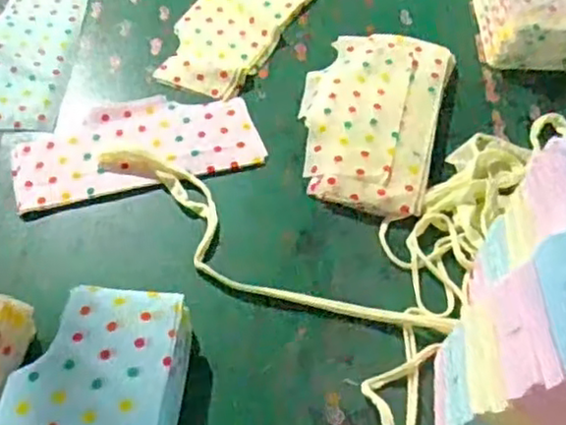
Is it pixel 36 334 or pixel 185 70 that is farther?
pixel 185 70

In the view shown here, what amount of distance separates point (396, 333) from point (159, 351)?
23.2 centimetres

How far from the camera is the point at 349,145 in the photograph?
0.805 m

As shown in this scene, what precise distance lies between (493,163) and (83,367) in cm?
50.8

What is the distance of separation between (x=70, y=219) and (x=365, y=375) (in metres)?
0.369

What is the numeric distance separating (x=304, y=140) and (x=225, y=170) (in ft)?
0.344

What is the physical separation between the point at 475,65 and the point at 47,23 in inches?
23.70

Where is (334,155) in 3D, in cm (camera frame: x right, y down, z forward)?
(6.0, -6.6, 79.8)

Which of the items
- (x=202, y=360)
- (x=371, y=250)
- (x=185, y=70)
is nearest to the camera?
(x=202, y=360)

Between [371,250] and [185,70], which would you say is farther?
[185,70]

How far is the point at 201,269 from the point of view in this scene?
2.364ft

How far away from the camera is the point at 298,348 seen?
0.673m

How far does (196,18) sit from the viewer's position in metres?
0.985

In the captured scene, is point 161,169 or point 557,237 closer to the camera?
point 557,237

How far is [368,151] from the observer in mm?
799

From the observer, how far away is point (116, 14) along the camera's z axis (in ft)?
3.262

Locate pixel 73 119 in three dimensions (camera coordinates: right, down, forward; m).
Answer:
(-0.264, -0.117, 0.853)

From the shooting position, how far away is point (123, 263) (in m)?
0.735

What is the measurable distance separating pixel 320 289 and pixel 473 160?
244 millimetres

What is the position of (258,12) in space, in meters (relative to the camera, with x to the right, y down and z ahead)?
(-0.035, -0.289, 0.988)

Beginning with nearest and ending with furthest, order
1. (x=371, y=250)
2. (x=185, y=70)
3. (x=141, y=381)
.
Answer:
(x=141, y=381) → (x=371, y=250) → (x=185, y=70)

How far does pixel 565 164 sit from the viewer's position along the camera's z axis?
1.693 feet

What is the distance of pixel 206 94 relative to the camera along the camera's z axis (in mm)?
888
